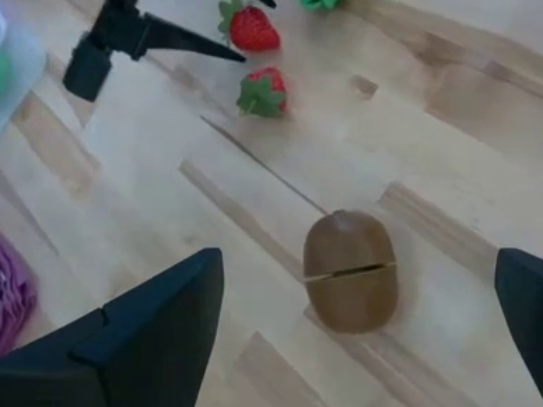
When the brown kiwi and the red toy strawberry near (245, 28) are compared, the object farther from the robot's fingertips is the red toy strawberry.
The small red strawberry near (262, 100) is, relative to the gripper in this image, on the left.
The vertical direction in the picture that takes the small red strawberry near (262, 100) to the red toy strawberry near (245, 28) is up.
